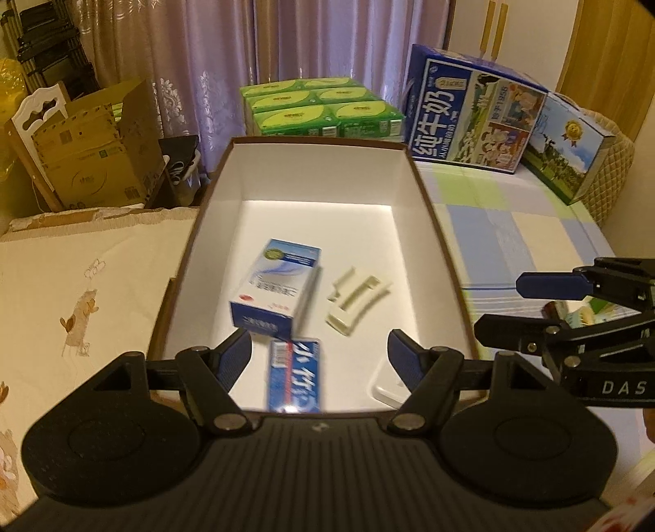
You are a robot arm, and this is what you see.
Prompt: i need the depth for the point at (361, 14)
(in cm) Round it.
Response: 102cm.

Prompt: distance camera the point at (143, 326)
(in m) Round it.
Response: 0.62m.

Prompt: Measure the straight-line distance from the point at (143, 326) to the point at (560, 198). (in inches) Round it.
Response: 41in.

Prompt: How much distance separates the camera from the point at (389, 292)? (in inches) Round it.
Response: 15in.

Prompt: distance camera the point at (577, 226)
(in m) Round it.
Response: 0.50m.

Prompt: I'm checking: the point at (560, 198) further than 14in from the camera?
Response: Yes.

